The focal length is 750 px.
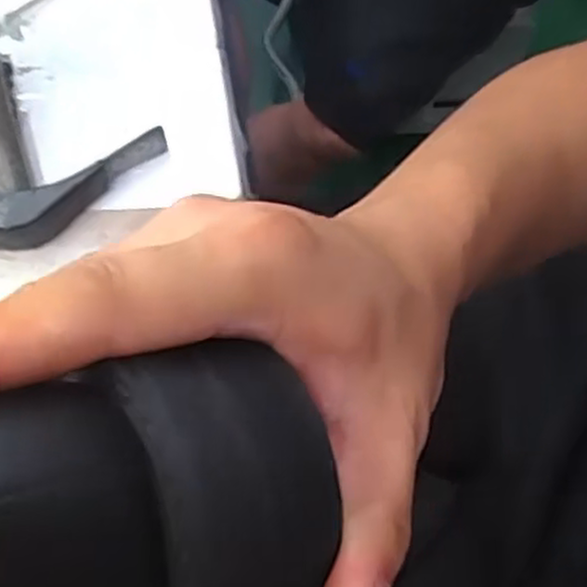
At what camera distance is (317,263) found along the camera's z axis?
0.595ft

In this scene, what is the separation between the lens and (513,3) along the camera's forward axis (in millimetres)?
902

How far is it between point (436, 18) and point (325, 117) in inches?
7.41

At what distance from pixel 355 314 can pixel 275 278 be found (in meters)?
0.026

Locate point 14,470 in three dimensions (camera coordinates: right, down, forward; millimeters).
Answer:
(-50, 32, 134)

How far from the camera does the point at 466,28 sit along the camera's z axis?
2.928ft

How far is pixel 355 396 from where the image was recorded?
19.1 cm

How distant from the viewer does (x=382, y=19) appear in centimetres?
92.2

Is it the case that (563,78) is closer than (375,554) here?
No

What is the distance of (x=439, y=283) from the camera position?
22.7 cm

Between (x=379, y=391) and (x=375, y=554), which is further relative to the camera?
(x=379, y=391)

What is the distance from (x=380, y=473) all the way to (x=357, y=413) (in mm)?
16

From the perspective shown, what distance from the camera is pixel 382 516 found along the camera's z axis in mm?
168

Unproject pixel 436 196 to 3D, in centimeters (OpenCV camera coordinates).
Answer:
(4.9, -3.3, 25.7)

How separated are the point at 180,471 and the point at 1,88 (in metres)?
0.381

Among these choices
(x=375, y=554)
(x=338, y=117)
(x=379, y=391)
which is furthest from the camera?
(x=338, y=117)

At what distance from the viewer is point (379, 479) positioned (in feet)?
0.600

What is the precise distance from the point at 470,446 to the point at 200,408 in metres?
0.428

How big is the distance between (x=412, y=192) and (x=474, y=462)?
336mm

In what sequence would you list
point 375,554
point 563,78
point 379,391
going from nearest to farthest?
point 375,554 → point 379,391 → point 563,78

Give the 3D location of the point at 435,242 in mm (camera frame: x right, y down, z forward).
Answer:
(45, -15, 237)

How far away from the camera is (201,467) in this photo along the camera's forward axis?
0.147m
